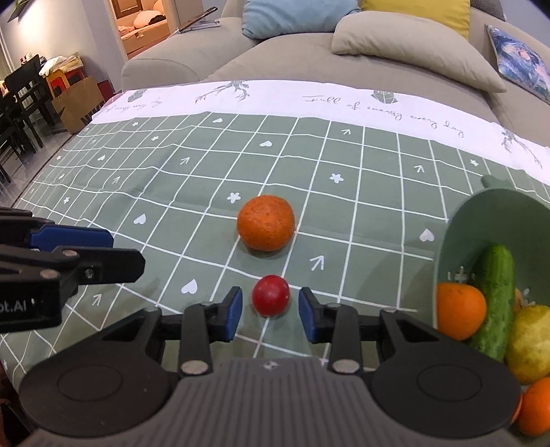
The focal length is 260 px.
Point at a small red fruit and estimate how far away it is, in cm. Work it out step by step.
Location: (271, 299)
Endpoints: (271, 274), (271, 317)
Size in the image = 317 - 274 = 43 px
Actual size ≈ 3.1 cm
Depth = focal length · actual size / size in the image = 260 · 3.1 / 43 = 18.7 cm
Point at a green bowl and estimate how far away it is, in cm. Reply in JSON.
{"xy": [481, 213], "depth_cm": 14.0}
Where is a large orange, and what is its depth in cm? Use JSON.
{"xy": [265, 222], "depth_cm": 19.3}
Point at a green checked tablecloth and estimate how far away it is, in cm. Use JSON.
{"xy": [172, 193], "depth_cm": 27.8}
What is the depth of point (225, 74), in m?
0.52
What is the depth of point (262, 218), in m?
0.20
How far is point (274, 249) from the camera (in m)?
0.20
